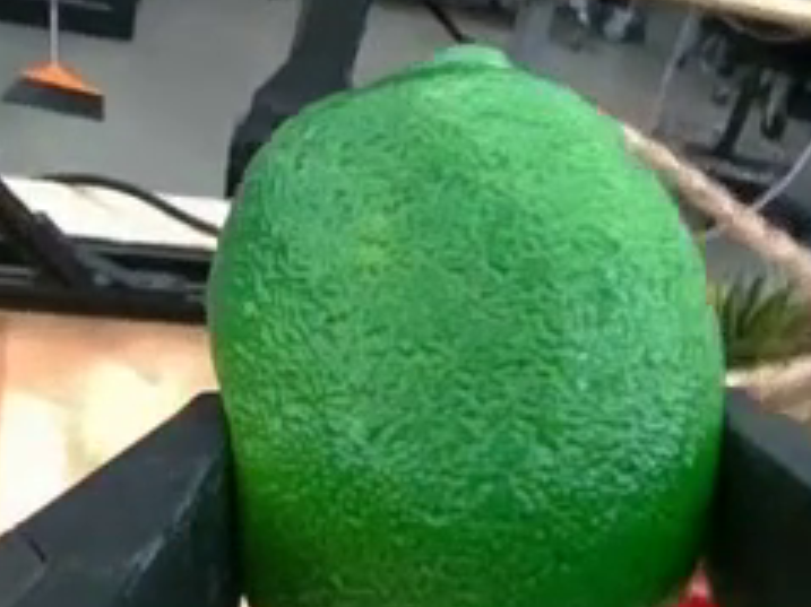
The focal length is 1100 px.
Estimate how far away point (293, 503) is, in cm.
9.0
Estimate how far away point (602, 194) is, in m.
0.095
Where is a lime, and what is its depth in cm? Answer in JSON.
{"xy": [463, 401], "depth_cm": 8.7}
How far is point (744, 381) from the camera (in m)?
0.414
